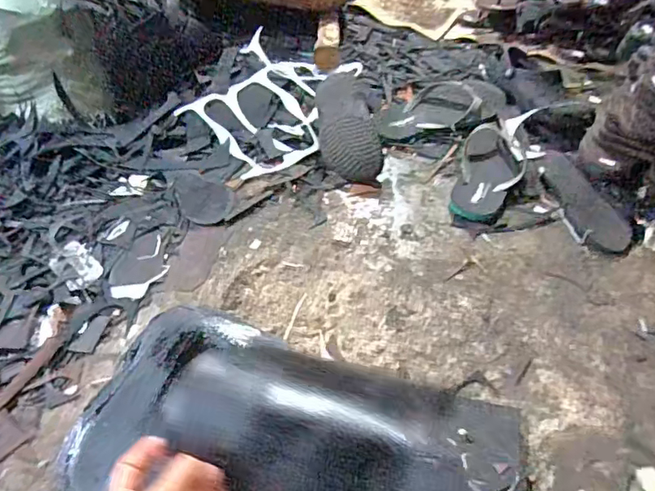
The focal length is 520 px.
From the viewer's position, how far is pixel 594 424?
67.9 centimetres

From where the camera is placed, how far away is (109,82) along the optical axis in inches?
39.32

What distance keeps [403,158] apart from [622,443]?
0.564 metres

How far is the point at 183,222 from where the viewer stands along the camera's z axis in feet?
2.939

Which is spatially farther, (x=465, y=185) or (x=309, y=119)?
(x=309, y=119)

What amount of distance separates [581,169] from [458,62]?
394mm

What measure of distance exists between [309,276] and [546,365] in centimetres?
35.6

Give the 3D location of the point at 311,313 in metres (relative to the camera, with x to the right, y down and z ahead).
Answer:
(-0.025, 0.103, 0.785)

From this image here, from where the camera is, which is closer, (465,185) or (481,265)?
(481,265)

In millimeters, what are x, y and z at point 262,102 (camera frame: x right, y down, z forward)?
(-135, -293, 1066)

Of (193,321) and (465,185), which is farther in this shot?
(465,185)

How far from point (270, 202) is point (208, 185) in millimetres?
131

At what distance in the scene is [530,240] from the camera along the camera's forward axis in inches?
34.68

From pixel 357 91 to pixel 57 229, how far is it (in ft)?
1.974

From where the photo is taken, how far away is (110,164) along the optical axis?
972 millimetres

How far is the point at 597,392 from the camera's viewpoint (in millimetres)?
707

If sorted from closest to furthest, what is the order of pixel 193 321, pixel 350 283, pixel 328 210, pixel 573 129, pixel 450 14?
pixel 193 321
pixel 350 283
pixel 328 210
pixel 573 129
pixel 450 14

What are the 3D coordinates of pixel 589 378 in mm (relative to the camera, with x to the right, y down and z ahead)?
(344, 176, 720)

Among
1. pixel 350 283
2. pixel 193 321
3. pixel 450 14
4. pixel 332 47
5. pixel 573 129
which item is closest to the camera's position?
pixel 193 321

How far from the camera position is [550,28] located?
1.279 meters

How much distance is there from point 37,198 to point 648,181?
1047 millimetres

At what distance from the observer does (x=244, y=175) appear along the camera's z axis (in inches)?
37.95

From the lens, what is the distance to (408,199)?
93.5cm
